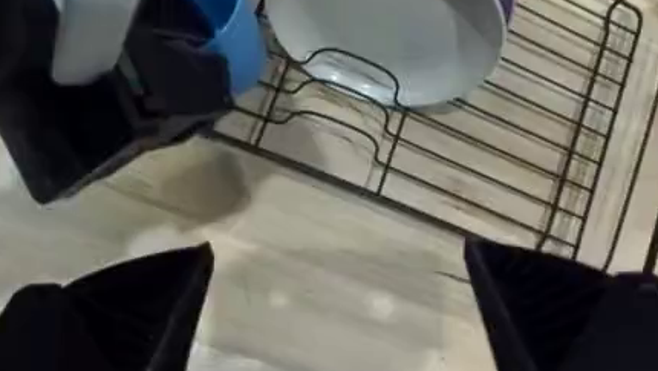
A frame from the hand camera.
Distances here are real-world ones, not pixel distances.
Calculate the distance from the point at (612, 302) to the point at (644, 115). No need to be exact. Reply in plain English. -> The distance is about 50 cm.
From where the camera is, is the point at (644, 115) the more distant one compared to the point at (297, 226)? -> yes
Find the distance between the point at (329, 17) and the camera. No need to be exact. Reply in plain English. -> 44 cm, roughly.
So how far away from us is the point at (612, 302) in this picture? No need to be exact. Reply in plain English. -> About 13 cm from the camera.
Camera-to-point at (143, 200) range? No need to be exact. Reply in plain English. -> About 45 cm.
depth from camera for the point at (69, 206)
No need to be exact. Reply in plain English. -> The camera is 44 cm from the point at (69, 206).
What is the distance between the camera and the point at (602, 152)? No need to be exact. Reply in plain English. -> I'd say 53 cm.
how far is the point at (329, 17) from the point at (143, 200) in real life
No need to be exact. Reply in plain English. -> Approximately 21 cm.
